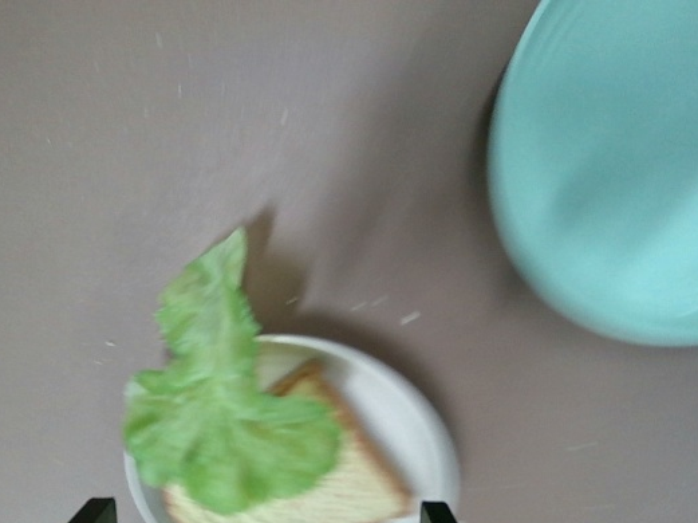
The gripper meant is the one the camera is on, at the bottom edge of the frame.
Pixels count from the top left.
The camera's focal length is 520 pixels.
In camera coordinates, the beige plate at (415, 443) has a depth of 30.6 cm.
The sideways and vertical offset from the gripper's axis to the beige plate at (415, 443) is 7.5 cm right and 2.7 cm down.
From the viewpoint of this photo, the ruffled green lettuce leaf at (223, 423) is 24.7 cm away.
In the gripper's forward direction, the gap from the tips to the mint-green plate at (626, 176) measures 10.0 cm.
